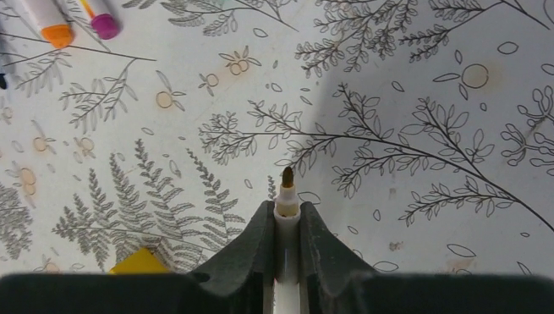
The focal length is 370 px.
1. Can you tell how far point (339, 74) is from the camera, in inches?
6 in.
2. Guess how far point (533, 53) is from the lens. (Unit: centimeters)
13 cm.
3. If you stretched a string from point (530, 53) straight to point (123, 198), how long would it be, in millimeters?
196 mm.
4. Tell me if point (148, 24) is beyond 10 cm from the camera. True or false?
True.
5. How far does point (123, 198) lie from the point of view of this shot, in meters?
0.20 m.
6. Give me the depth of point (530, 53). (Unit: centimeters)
13 cm.
